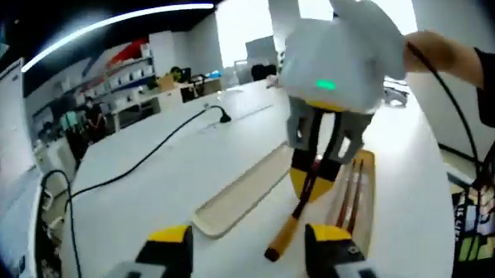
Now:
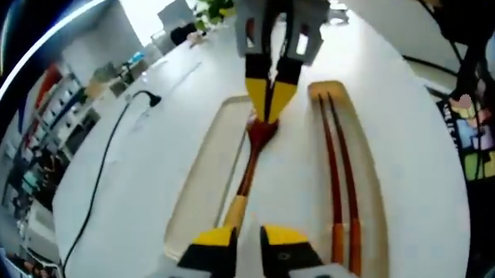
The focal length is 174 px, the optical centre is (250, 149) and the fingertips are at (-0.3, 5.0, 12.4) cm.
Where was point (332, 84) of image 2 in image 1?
[367, 154]
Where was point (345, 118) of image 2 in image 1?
[366, 182]
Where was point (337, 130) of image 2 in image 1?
[357, 189]
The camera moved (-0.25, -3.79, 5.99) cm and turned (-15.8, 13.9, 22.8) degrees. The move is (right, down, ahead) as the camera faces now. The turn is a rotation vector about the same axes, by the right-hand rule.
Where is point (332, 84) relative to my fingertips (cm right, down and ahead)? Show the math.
In image 1: (367, 154)
Lens distortion: too large to triangulate
Depth ≈ 20.6 cm
Right of the camera ≈ 11.1 cm
Down from the camera ≈ -8.8 cm
From the fingertips = (right, down, depth) - fingertips = (11.1, -8.8, 20.6) - (-0.3, 5.0, 12.4) = (11.4, -13.8, 8.2) cm
Would closing now pinch that exact spot? no
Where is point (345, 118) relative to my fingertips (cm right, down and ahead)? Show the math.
In image 1: (366, 182)
Lens distortion: too large to triangulate
Depth ≈ 18.6 cm
Right of the camera ≈ 11.4 cm
Down from the camera ≈ -3.7 cm
From the fingertips = (right, down, depth) - fingertips = (11.4, -3.7, 18.6) - (-0.3, 5.0, 12.4) = (11.7, -8.7, 6.2) cm
Would closing now pinch that exact spot? no
